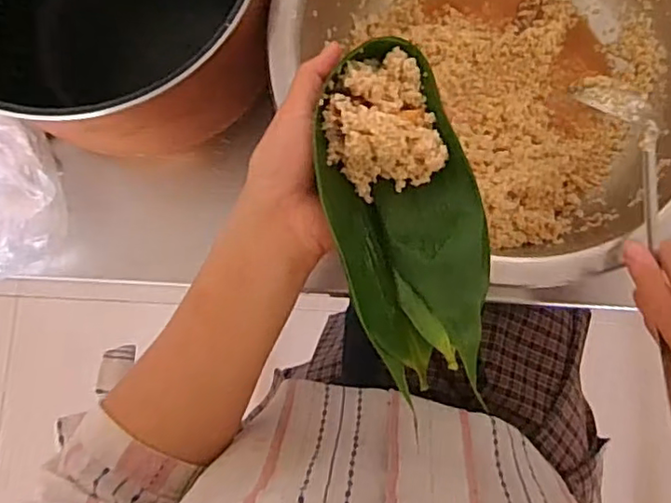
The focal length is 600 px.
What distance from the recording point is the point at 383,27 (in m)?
0.483

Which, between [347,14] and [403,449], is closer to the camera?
[403,449]

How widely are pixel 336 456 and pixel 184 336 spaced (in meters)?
0.103

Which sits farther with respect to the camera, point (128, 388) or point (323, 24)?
point (323, 24)

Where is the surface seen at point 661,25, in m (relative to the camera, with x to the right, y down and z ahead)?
(0.253, -0.176, 0.430)

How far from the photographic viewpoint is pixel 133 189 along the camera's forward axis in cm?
57.1

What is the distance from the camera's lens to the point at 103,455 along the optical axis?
0.332m

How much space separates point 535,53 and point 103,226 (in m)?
0.399

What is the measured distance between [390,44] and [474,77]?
16.0 cm

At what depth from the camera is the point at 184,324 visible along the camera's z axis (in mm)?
327

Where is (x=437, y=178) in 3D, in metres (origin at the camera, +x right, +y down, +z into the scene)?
(0.058, -0.041, 0.328)

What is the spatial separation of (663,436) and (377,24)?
89.7 centimetres

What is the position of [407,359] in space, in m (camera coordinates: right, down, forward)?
(0.036, 0.051, 0.285)

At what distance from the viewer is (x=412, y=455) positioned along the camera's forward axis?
0.331m

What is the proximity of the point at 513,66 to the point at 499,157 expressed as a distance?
98 mm

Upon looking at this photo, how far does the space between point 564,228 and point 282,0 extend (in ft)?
0.838

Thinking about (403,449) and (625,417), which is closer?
(403,449)

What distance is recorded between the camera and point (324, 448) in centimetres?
34.1

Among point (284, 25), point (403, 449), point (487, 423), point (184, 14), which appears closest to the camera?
point (403, 449)

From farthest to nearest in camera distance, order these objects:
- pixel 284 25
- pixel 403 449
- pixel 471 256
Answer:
pixel 284 25 → pixel 403 449 → pixel 471 256

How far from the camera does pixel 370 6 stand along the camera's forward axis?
480 mm

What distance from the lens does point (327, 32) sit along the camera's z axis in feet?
1.468

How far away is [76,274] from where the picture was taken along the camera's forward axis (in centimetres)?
54.6
